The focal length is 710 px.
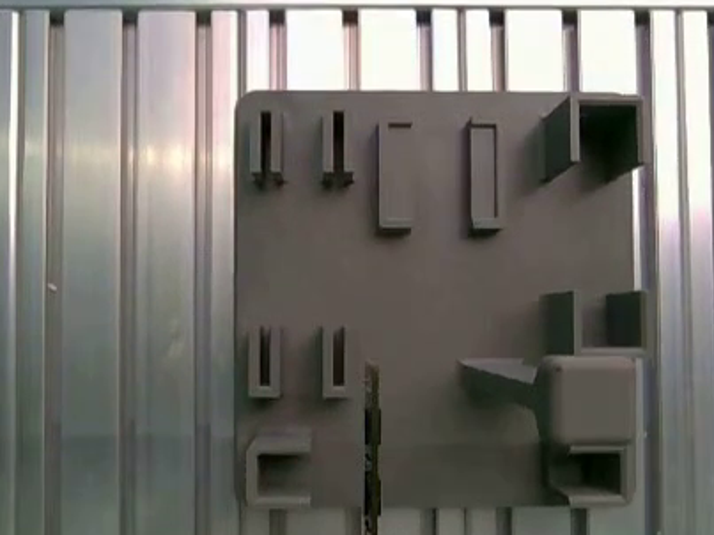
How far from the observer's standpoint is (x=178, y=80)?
1.230ft

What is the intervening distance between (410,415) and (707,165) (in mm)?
209

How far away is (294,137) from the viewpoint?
370 millimetres

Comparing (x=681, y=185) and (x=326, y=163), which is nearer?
(x=326, y=163)

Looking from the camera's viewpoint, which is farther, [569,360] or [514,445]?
[514,445]

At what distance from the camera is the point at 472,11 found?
388 millimetres

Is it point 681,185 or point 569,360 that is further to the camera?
point 681,185

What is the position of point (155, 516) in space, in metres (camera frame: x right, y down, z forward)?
(-0.105, 0.130, 0.353)

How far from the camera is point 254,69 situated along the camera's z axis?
37.8cm

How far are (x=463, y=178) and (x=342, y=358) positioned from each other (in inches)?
4.46

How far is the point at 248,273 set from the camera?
36.3cm

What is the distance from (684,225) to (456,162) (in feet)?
0.421

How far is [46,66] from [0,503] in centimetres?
23.3

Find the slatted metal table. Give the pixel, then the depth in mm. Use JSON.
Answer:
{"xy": [62, 319], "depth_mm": 360}

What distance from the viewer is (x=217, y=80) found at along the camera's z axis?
1.233ft

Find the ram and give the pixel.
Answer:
[374,433]

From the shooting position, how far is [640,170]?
386 millimetres

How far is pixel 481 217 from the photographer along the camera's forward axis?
36.2 centimetres

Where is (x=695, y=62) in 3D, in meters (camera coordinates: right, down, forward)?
(0.183, -0.110, 0.394)
